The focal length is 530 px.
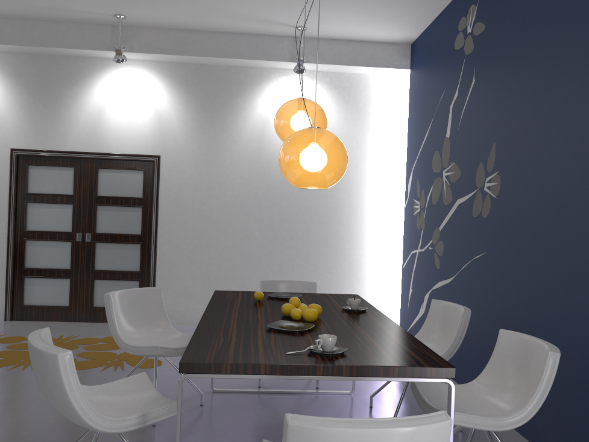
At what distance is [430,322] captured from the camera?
396 cm

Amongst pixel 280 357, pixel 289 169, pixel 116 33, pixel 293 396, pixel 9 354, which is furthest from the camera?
pixel 116 33

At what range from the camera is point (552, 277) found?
10.6 ft

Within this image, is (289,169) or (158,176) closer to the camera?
(289,169)

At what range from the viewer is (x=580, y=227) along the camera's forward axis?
9.80 feet

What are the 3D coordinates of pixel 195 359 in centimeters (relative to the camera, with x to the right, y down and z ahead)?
(-40, 56, 216)

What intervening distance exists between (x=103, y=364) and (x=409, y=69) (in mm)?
4675

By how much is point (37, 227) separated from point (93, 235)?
0.67 meters

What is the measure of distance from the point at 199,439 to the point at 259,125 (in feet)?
13.7

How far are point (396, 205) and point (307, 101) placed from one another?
3.53 metres

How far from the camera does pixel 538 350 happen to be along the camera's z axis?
8.71 ft

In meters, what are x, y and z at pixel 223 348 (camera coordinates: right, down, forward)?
(-0.31, 0.56, 2.36)

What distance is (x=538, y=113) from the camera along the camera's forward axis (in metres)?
3.47

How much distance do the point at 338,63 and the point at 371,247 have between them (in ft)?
7.46

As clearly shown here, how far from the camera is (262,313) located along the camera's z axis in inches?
127

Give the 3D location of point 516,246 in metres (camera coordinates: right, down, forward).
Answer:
(1.53, 0.17, 3.68)

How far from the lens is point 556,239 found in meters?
3.22

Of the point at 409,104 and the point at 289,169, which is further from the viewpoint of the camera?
the point at 409,104

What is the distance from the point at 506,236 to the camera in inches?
151

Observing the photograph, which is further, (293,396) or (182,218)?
(182,218)

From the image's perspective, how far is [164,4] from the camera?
5470 mm

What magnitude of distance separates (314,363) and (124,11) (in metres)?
4.89

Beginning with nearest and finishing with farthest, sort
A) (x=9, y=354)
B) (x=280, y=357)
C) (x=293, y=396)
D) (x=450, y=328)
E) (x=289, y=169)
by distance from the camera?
(x=280, y=357), (x=289, y=169), (x=450, y=328), (x=293, y=396), (x=9, y=354)
